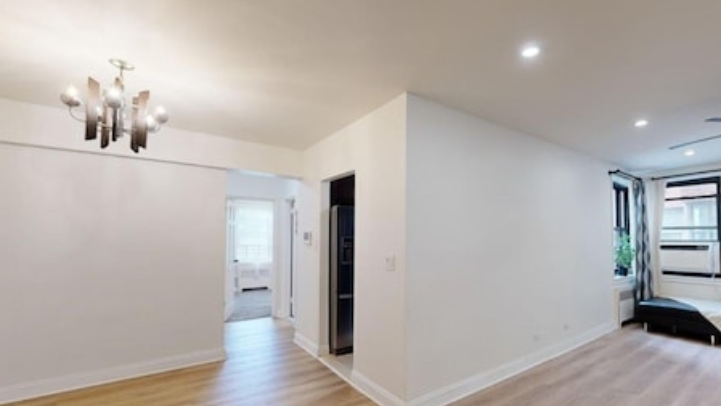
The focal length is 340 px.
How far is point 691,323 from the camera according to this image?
3.94 m

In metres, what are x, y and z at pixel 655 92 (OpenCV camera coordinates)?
(2.52, -0.95, 2.55)

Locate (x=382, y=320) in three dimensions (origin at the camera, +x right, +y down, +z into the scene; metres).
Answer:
(0.23, 1.05, 2.96)

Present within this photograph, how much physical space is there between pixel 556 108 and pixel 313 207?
120 inches

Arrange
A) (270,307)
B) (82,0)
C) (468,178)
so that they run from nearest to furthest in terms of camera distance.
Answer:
1. (82,0)
2. (468,178)
3. (270,307)

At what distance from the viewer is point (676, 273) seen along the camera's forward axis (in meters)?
5.00

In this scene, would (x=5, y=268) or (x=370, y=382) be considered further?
(x=5, y=268)

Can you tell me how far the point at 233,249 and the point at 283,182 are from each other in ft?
8.31

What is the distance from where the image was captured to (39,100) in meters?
3.72

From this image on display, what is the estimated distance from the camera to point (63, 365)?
12.2 feet

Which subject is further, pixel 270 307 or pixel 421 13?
pixel 270 307

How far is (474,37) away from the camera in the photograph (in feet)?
6.79

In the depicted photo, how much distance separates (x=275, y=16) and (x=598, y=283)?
5.12 m

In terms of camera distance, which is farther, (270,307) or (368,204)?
(270,307)

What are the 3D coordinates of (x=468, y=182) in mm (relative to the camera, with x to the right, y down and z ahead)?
(1067, -195, 3153)

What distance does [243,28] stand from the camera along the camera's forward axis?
2.22 metres

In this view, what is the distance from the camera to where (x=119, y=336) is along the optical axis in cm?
392

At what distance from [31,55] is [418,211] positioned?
9.43ft

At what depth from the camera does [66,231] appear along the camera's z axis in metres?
3.87

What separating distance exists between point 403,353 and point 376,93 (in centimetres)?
217

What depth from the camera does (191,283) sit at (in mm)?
4294

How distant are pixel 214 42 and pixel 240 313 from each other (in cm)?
570

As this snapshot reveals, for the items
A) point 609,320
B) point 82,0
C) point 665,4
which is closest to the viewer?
point 665,4
